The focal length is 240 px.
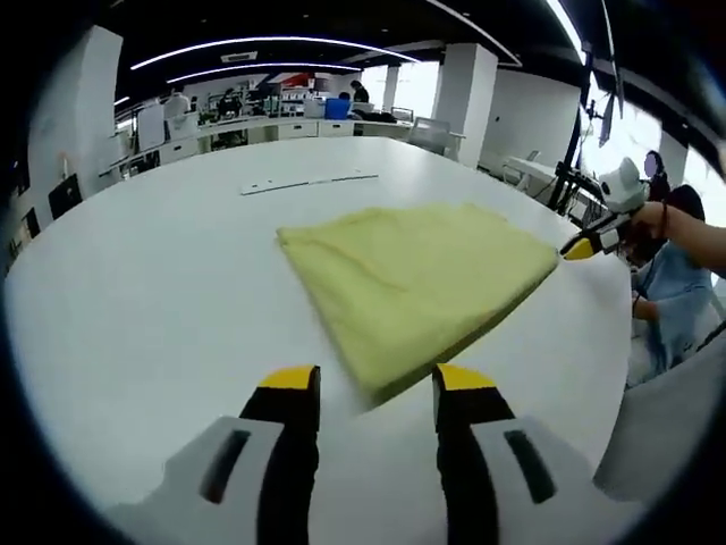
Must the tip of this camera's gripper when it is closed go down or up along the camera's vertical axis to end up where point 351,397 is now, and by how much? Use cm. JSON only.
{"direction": "down", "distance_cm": 3.0}

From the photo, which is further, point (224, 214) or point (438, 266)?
point (224, 214)

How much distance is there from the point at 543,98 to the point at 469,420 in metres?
5.394

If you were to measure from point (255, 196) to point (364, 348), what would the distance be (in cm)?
33.0

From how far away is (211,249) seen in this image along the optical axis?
236 millimetres

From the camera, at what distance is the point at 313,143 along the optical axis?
779mm

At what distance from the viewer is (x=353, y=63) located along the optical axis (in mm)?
4993

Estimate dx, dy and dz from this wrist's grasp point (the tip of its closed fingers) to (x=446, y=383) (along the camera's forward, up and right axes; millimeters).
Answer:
(-30, 0, 35)

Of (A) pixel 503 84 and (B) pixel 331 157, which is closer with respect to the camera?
(B) pixel 331 157

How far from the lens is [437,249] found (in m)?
0.276

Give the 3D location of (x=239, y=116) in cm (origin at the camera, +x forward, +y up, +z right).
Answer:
(355.3, 306.0, -269.0)

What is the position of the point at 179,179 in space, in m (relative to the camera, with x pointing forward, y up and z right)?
(0.448, 0.235, -0.514)

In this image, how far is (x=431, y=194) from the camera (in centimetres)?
44.5

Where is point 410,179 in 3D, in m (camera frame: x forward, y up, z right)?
(0.505, 0.197, 0.081)

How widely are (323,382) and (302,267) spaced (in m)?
0.118

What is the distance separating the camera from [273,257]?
0.238 m

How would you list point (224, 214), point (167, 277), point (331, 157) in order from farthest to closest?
point (331, 157) > point (224, 214) > point (167, 277)

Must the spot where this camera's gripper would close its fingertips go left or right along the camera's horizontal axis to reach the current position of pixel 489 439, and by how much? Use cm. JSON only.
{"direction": "right", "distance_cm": 3.7}

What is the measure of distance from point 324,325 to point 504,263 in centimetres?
23.0

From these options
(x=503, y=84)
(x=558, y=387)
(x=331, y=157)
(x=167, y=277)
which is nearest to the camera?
(x=558, y=387)

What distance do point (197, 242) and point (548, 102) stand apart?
5362mm

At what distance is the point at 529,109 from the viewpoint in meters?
3.193

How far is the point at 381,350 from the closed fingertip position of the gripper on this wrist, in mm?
42

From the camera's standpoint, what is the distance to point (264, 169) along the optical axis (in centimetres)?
48.8

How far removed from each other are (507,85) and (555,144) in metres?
1.610

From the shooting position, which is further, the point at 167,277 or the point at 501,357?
the point at 167,277

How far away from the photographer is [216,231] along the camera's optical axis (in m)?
0.268
